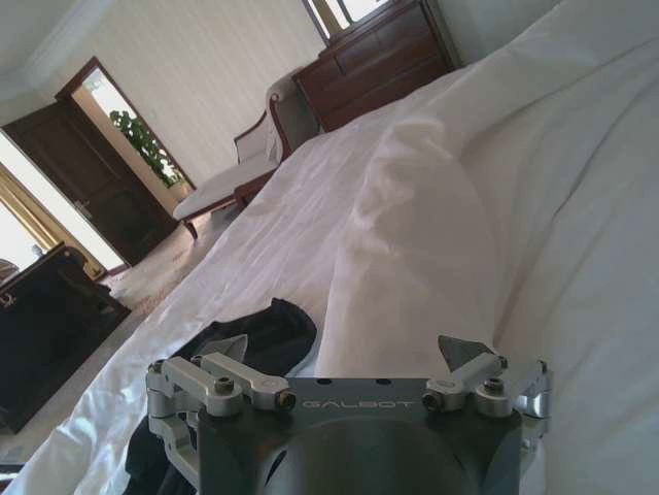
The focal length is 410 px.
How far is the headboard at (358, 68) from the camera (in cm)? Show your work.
Actual size ≈ 110.7 cm
Edges: (306, 97), (436, 26)
Apparent size = √((436 − 306)² + (97 − 26)²) = 148 px
Distance from the camera = focal length × actual size / apparent size = 410 × 110.7 / 148 = 306.7 cm
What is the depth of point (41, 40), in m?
4.081
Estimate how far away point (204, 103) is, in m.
4.117
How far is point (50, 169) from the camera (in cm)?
449.7
